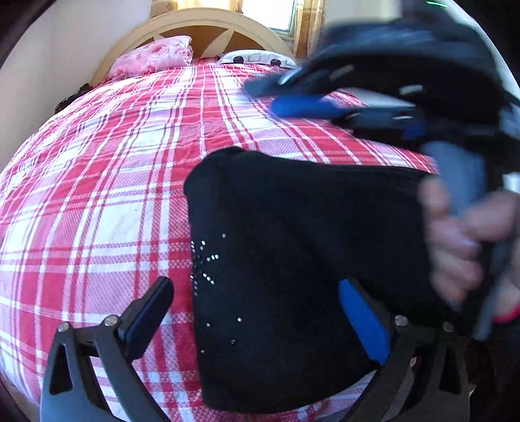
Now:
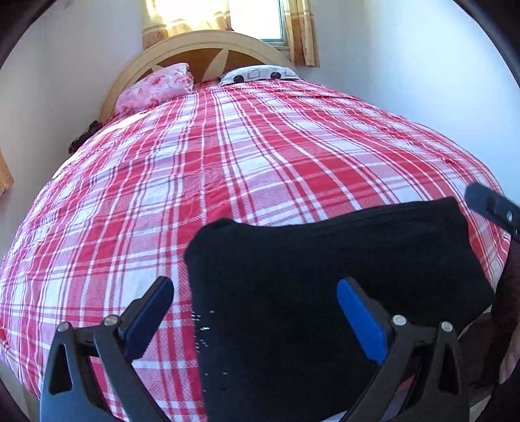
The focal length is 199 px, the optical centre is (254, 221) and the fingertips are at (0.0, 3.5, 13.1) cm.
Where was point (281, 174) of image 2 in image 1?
[287, 132]
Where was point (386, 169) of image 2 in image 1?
[384, 147]
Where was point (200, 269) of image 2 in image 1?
[204, 192]
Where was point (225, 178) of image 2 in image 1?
[226, 129]
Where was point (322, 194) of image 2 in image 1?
[329, 152]
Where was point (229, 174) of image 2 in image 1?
[232, 127]
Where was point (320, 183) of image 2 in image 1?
[327, 144]
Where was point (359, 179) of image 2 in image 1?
[363, 149]
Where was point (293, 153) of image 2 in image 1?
[297, 120]
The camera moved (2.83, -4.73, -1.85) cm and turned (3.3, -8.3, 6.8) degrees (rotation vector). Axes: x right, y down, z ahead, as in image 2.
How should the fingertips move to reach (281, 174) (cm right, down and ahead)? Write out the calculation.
Same point in image 1: (287, 132)
Lens distortion: too large to triangulate
Depth by eye ~ 25.3 cm
Right of the camera = (x - centre x) * depth / focal length = (281 - 254) * 25.3 / 199 = 3.4 cm
Down from the camera = (y - centre y) * depth / focal length = (174 - 221) * 25.3 / 199 = -6.0 cm
Offset = (right, down, depth) - fingertips = (3.4, -6.0, 25.3) - (0.0, 3.5, 13.1) = (3.4, -9.5, 12.2) cm
Between the fingers? no
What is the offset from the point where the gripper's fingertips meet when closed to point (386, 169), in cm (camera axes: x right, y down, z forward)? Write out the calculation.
Same point in image 1: (384, 147)
Lens distortion: too large to triangulate
Depth by eye ~ 23.3 cm
Right of the camera ~ 18.9 cm
Down from the camera ~ -7.4 cm
Offset = (right, down, depth) - fingertips = (18.9, -7.4, 23.3) - (0.0, 3.5, 13.1) = (18.9, -10.9, 10.2) cm
Between the fingers? no
